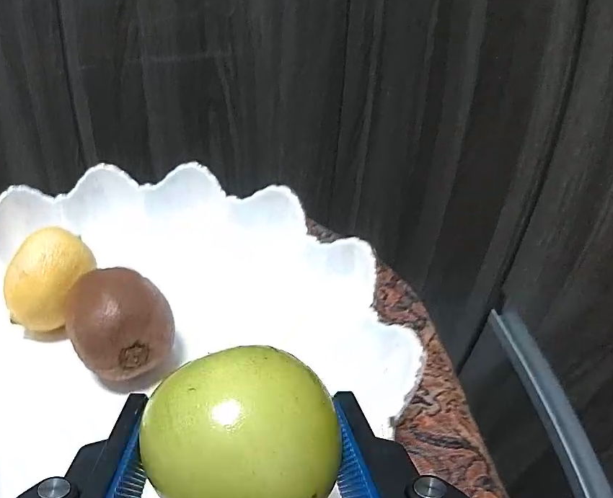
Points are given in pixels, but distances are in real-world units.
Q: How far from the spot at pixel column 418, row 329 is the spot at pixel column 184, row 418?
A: Around 208 mm.
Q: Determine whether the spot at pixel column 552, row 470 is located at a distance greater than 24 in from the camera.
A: No.
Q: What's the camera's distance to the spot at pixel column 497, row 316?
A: 383 mm, roughly.
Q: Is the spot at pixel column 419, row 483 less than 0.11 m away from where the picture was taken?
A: Yes.
